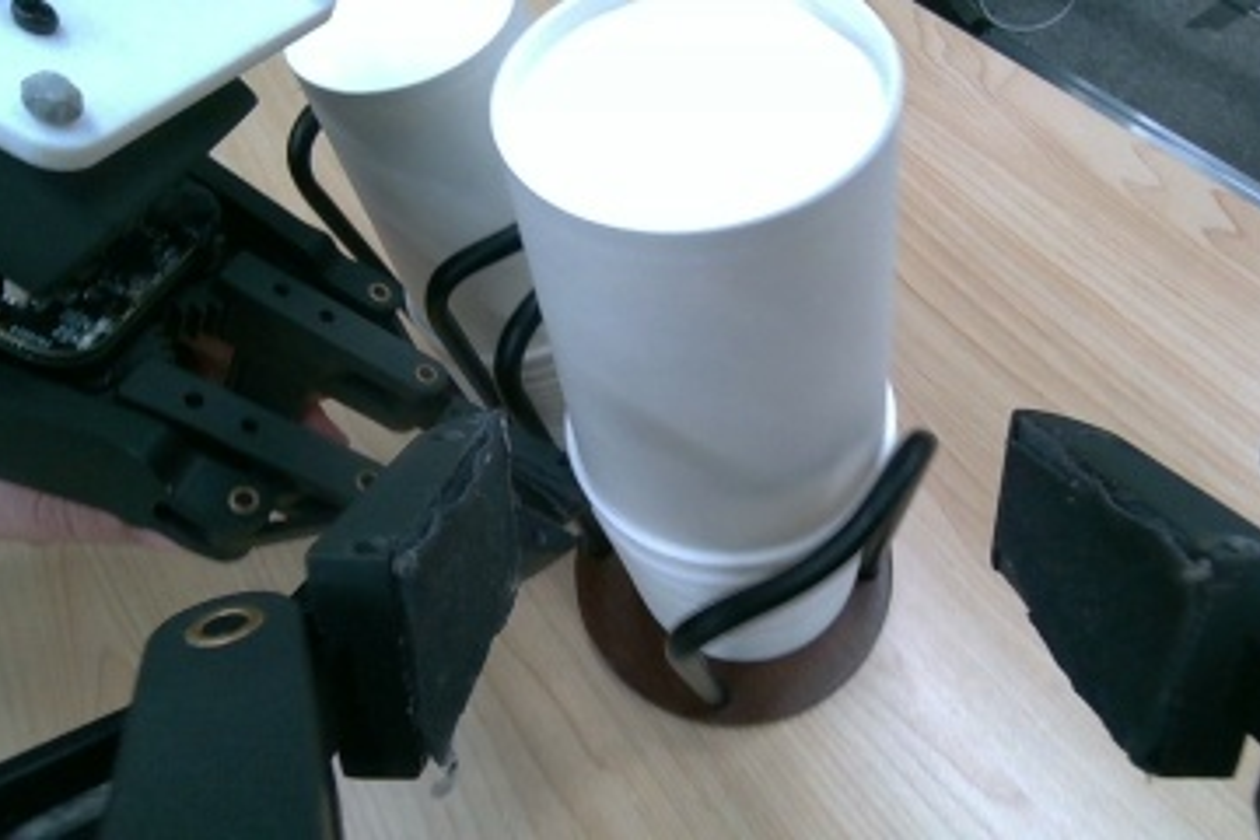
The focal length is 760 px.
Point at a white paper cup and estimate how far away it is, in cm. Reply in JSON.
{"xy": [698, 131], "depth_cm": 10.7}
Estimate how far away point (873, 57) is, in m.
0.108
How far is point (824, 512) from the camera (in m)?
0.155
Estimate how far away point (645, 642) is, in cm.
25.0
